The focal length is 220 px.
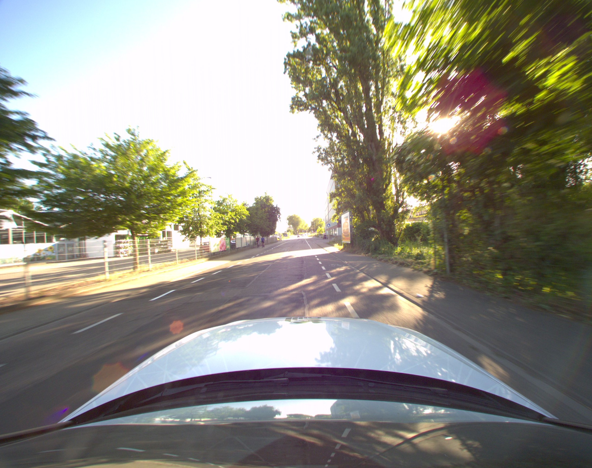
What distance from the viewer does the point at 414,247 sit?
1220 centimetres

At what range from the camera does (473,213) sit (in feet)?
17.8

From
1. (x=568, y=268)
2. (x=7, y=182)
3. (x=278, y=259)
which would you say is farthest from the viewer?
(x=278, y=259)

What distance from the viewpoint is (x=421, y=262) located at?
906 cm

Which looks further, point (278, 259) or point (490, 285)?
point (278, 259)

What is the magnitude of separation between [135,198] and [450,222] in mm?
11389

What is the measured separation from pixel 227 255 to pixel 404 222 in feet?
57.1

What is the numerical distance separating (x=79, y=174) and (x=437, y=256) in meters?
14.4

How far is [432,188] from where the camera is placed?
697cm

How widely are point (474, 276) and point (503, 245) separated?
144 cm

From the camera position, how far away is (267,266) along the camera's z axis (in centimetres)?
1158

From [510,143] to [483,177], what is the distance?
213 centimetres

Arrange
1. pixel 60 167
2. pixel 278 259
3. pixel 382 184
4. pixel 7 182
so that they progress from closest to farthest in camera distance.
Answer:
1. pixel 7 182
2. pixel 60 167
3. pixel 278 259
4. pixel 382 184

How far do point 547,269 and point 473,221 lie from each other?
1.94 m

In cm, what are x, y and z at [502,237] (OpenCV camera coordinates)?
(451, 11, 493)

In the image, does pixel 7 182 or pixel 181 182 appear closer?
pixel 7 182

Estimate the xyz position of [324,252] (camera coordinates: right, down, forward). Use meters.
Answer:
(2.47, 1.93, 22.35)

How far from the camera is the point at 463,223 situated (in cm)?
586

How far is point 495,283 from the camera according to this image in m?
5.00

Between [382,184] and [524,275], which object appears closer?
[524,275]

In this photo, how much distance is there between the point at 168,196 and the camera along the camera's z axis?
35.2 feet

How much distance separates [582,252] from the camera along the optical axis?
343cm

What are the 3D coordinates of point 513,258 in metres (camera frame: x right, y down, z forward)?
(4.40, 0.53, 4.58)
